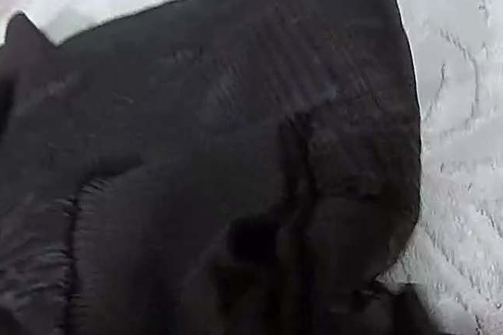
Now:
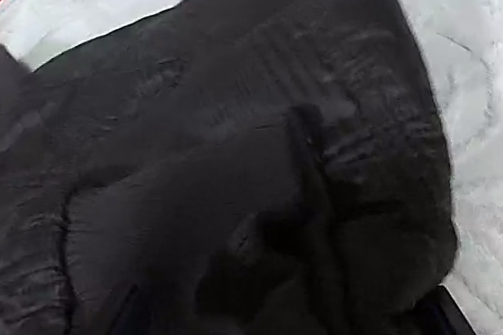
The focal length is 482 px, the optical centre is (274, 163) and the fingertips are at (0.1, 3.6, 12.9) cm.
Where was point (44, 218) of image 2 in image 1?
[56, 203]
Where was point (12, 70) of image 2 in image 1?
[33, 39]
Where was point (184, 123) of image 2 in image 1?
[195, 109]
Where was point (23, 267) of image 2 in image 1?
[33, 247]
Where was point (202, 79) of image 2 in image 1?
[216, 66]
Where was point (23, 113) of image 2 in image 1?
[44, 81]
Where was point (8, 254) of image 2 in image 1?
[21, 235]
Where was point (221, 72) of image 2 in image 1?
[238, 59]
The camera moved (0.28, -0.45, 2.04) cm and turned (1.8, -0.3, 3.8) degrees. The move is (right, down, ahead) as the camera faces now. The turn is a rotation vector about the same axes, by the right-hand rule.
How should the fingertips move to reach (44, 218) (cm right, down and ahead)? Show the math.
Same point in image 1: (56, 203)
Lens distortion: too large to triangulate
Depth by eye ≈ 14.3 cm
Right of the camera ≈ -7.5 cm
Down from the camera ≈ 1.8 cm
From the fingertips = (right, down, depth) − fingertips = (-7.5, 1.8, 14.3) − (0.1, 3.6, 12.9) = (-7.6, -1.8, 1.4) cm
Between the fingers? no
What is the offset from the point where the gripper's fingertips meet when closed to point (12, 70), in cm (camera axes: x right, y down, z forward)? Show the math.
Same point in image 1: (33, 39)
Lens distortion: too large to triangulate
Depth by eye ≈ 28.6 cm
Right of the camera ≈ -17.7 cm
Down from the camera ≈ -6.2 cm
From the fingertips = (right, down, depth) − fingertips = (-17.7, -6.2, 28.6) − (0.1, 3.6, 12.9) = (-17.8, -9.8, 15.7) cm
Between the fingers? no
